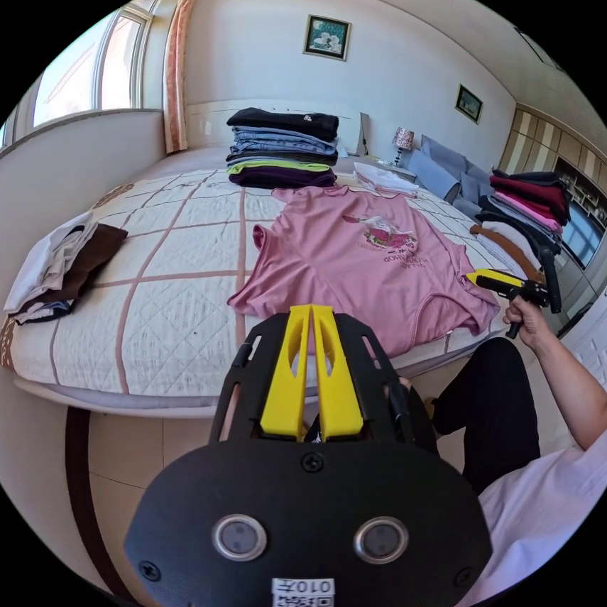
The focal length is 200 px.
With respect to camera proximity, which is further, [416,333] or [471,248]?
[471,248]

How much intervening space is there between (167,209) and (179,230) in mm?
184

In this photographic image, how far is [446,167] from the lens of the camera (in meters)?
1.75

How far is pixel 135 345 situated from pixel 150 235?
0.30 meters

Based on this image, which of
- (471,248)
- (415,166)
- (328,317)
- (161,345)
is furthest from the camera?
(415,166)

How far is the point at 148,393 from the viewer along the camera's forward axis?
0.685 feet

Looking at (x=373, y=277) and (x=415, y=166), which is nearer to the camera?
(x=373, y=277)

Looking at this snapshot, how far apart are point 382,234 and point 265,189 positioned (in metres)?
0.41

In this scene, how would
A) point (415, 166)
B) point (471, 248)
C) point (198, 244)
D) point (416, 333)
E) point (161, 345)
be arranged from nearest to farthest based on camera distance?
point (161, 345) < point (416, 333) < point (198, 244) < point (471, 248) < point (415, 166)

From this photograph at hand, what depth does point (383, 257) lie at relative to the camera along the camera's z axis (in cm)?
36.9

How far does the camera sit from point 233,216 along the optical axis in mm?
441

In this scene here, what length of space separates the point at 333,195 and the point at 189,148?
1.95 metres

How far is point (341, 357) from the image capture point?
8.6cm

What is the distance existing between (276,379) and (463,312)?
41.5 cm

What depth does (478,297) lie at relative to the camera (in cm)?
35.2

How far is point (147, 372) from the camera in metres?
0.21

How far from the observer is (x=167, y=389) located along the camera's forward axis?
215 millimetres

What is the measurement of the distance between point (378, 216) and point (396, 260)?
22.2 cm

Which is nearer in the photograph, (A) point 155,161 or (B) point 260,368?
(B) point 260,368

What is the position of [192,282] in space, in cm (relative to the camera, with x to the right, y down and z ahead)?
(-16.9, -3.2, 27.4)

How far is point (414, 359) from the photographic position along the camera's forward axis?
1.000ft

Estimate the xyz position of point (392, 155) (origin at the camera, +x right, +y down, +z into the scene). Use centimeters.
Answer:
(107.3, -181.2, 188.7)

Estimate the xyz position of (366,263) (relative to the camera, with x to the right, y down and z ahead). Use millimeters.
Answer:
(116, -75, 351)
